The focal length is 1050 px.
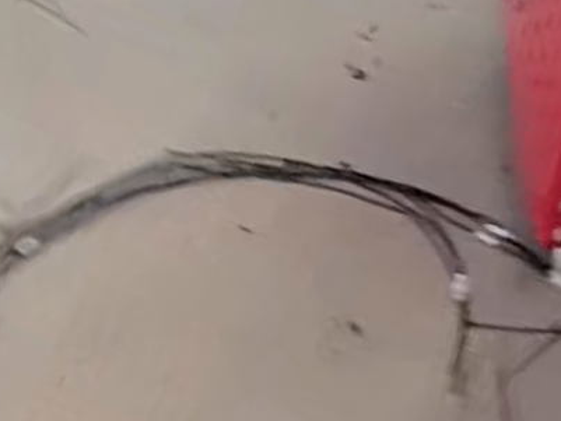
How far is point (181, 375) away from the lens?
997 mm

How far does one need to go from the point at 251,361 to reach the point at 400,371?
0.464 ft

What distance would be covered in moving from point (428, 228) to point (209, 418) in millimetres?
314

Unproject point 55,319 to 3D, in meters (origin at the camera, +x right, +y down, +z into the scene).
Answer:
(-0.222, 0.107, 1.044)

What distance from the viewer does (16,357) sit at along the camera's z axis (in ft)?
3.323

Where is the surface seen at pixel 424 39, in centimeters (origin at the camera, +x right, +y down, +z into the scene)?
(18.0, -21.4, 131.2)

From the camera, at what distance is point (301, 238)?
1110mm

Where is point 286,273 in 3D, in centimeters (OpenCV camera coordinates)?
(0.6, 6.4, 108.0)

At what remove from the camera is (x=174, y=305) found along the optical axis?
3.452 feet

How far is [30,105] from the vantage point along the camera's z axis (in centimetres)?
140.6

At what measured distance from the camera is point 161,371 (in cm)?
100.2

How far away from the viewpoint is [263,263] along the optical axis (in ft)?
3.564

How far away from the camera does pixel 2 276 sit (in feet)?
3.566

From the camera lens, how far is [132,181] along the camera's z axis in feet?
3.792
